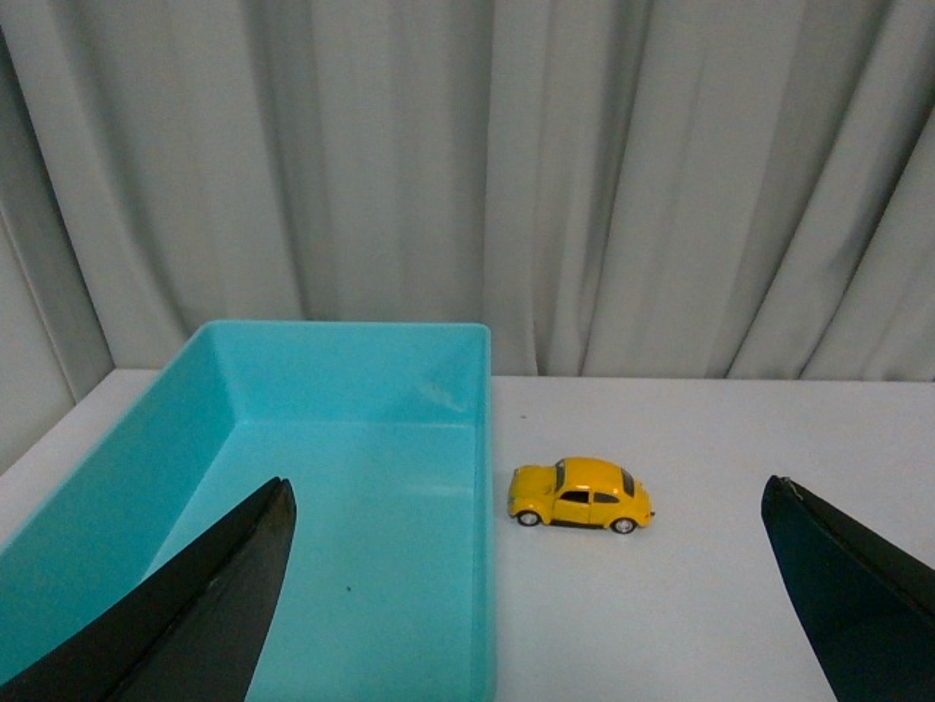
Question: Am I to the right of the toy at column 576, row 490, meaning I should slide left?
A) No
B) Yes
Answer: A

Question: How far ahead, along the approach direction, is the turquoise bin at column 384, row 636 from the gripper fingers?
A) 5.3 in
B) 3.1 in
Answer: A

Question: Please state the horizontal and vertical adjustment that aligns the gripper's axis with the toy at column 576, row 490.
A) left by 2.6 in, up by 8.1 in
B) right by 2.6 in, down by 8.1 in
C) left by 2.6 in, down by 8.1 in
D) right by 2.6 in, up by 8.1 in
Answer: B

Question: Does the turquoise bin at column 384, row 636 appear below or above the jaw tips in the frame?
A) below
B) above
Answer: A

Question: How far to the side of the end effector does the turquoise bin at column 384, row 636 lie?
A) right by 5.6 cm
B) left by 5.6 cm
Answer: B

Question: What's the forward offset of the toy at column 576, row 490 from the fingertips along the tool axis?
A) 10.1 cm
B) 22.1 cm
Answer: B

